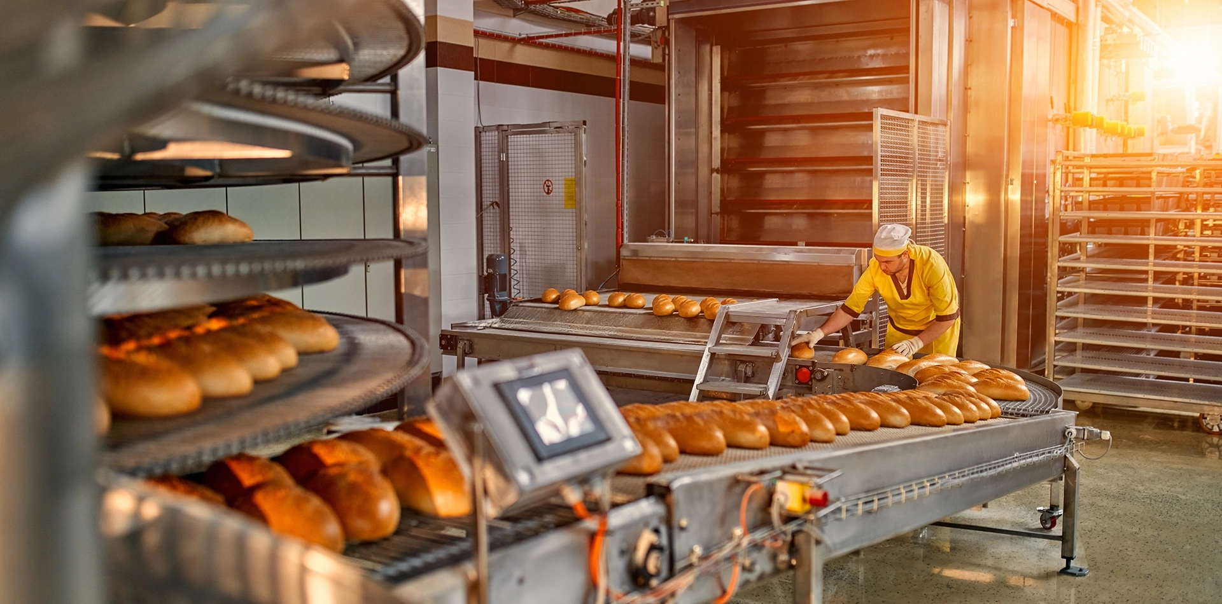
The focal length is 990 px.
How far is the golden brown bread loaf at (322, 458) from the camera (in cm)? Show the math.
Endpoints: (282, 465), (369, 450)
Actual size ~ 15.7 cm
Apparent size = sqrt((369 - 282)**2 + (465 - 450)**2) = 88 px
Distance = focal length * actual size / apparent size = 990 * 15.7 / 88 = 176.6 cm
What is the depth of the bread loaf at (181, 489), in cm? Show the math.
Endpoints: (147, 479), (226, 501)
Actual size ~ 12.7 cm
Apparent size = sqrt((226 - 147)**2 + (501 - 479)**2) = 82 px
Distance = focal length * actual size / apparent size = 990 * 12.7 / 82 = 153.3 cm
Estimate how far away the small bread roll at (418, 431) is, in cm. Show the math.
Endpoints: (396, 426), (446, 447)
Actual size ~ 10.6 cm
Apparent size = sqrt((446 - 396)**2 + (447 - 426)**2) = 54 px
Distance = focal length * actual size / apparent size = 990 * 10.6 / 54 = 194.3 cm
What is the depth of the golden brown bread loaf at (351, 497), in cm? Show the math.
Endpoints: (332, 465), (388, 536)
Actual size ~ 14.1 cm
Apparent size = sqrt((388 - 332)**2 + (536 - 465)**2) = 90 px
Distance = focal length * actual size / apparent size = 990 * 14.1 / 90 = 155.1 cm
